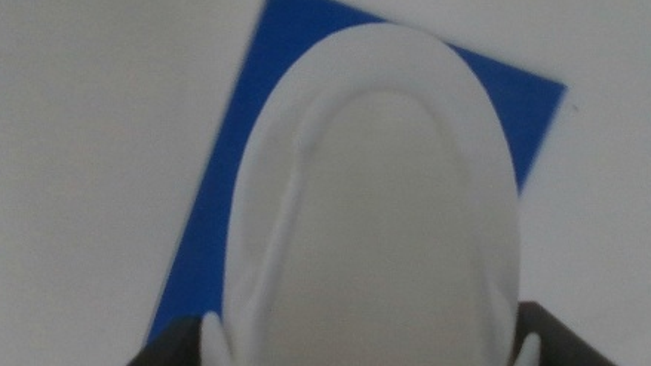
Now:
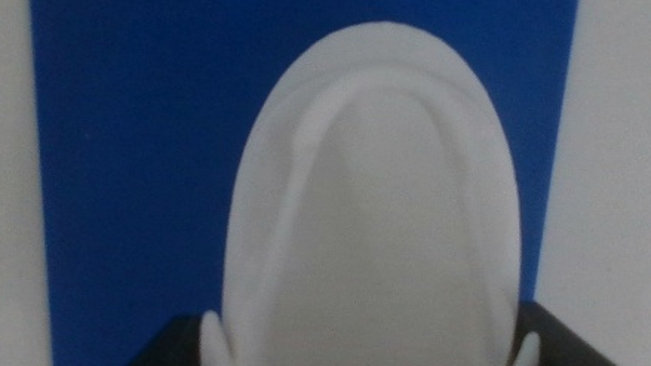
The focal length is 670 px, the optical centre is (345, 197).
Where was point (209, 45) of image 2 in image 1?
hidden
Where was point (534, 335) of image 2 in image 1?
on the gripper
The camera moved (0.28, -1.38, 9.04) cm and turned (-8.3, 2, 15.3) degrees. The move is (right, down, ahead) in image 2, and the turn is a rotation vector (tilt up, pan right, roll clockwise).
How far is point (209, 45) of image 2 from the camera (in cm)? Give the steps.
Match in image 1: hidden, so can't triangulate
Depth ≈ 12.3 cm
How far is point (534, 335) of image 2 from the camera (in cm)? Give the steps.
Match in image 1: it moves with the camera, so can't triangulate
Depth ≈ 10.3 cm
